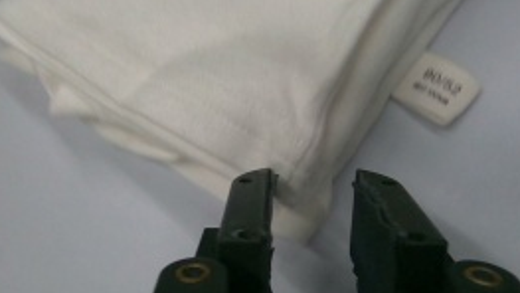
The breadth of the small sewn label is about 21 mm.
